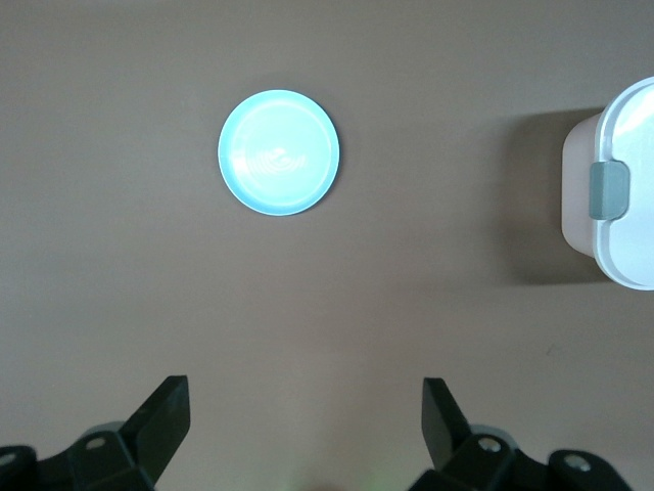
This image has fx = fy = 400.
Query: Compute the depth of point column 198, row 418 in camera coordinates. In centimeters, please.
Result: roughly 69.5 cm
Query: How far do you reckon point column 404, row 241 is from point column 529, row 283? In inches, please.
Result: roughly 8.2 in
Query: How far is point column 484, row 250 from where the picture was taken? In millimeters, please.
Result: roughly 613 mm
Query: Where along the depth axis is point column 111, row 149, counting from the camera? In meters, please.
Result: roughly 0.629 m
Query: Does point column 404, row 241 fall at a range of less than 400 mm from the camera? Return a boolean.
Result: false
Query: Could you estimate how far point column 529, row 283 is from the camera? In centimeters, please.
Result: roughly 61.6 cm
